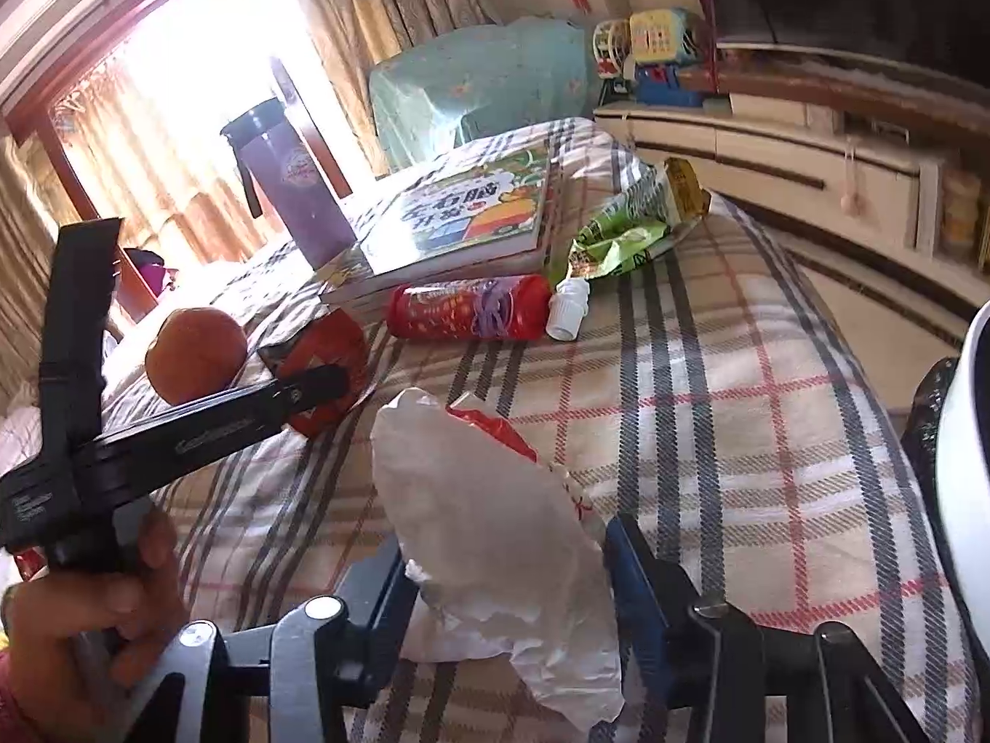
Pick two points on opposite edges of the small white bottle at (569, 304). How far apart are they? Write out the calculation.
Physical size ≈ 3.2 cm
Edges: (555, 340), (581, 276)
Size in pixels = √((581 − 555)² + (340 − 276)²) = 69 px
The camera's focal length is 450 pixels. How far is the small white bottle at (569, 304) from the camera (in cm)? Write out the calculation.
Distance = focal length × physical size ÷ size in pixels = 450 × 3.2 ÷ 69 = 20.9 cm
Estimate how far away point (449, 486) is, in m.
0.097
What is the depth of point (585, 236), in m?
0.211
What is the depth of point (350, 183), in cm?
217.2
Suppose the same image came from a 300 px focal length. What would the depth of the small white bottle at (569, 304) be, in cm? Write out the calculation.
Distance = focal length × physical size ÷ size in pixels = 300 × 3.2 ÷ 69 = 13.9 cm
